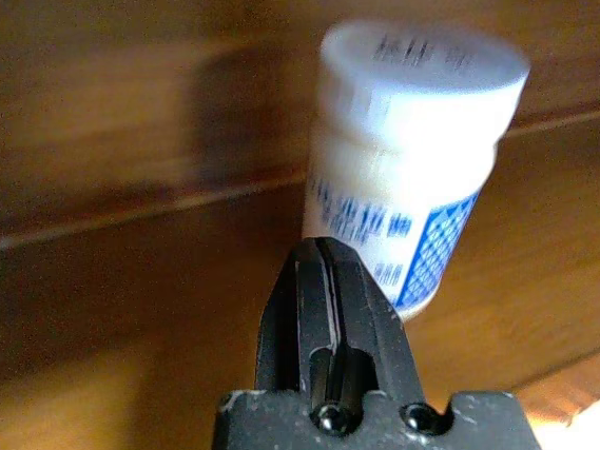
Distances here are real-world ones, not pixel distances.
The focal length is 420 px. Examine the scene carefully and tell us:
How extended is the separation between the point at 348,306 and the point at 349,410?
21mm

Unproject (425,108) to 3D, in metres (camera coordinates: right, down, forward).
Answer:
(0.031, -0.029, 0.103)

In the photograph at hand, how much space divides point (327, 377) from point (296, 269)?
0.024m

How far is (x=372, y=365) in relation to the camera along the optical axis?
69mm

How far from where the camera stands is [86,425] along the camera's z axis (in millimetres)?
134

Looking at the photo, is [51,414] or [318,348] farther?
[51,414]

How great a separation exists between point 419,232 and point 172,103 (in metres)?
0.118

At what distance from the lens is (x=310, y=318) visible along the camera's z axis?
76mm

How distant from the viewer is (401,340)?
0.074 metres

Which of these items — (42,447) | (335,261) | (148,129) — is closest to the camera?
(335,261)

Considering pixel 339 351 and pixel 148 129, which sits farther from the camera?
pixel 148 129

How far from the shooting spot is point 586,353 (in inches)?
6.38

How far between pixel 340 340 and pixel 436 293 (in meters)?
0.118

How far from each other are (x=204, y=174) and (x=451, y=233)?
12.4cm

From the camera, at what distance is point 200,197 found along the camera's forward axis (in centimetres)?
21.5

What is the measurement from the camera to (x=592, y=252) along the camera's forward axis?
8.19 inches

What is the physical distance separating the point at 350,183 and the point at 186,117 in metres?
0.098

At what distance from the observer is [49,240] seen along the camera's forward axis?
0.194 meters

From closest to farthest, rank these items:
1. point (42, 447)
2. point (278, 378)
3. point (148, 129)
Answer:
point (278, 378) < point (42, 447) < point (148, 129)

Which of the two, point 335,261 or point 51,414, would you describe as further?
point 51,414

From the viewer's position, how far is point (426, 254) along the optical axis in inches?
5.52

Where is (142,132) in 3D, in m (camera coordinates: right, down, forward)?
(-0.070, -0.042, 0.184)

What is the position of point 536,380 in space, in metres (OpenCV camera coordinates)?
(0.087, 0.058, 0.153)
